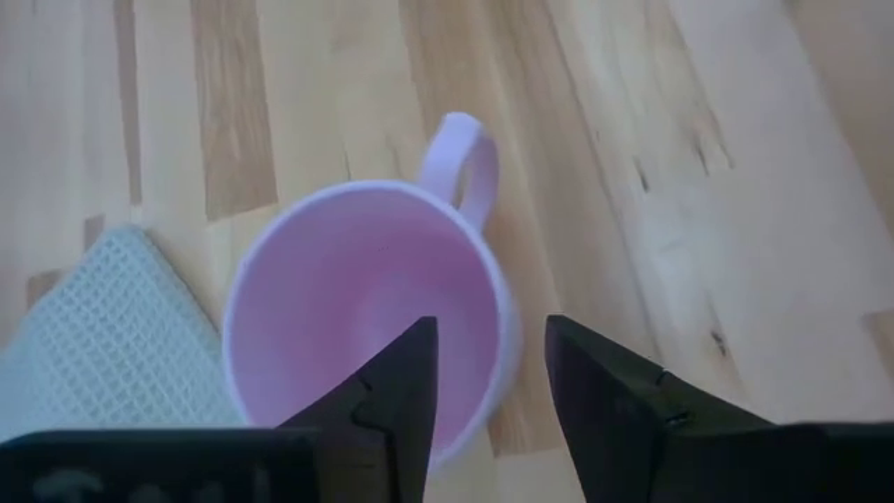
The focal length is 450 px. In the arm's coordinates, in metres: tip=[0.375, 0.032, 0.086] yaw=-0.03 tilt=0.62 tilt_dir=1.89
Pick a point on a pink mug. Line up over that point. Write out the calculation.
Pink mug: pixel (302, 323)
Spot straight below the gripper: (524, 342)
Offset right in the image ≈ -0.074 m
Offset up in the image ≈ 0.005 m
Image right, in the arm's axes = (cos(yaw), sin(yaw)) = (cos(-0.03), sin(-0.03)) = (1.000, -0.030)
Image up, in the arm's axes = (-sin(yaw), cos(yaw)) = (0.030, 1.000)
Move = offset right · image right + offset up · image up = -0.074 · (1.000, -0.030) + 0.005 · (0.030, 1.000) = (-0.074, 0.007) m
Goal = tip + move = (0.375, 0.032) + (-0.074, 0.007) = (0.301, 0.039) m
Distance to move = √((-0.074)² + 0.007²) = 0.074 m
Lined up before moving (within 0.02 m)? 0.074 ≥ 0.02, so no
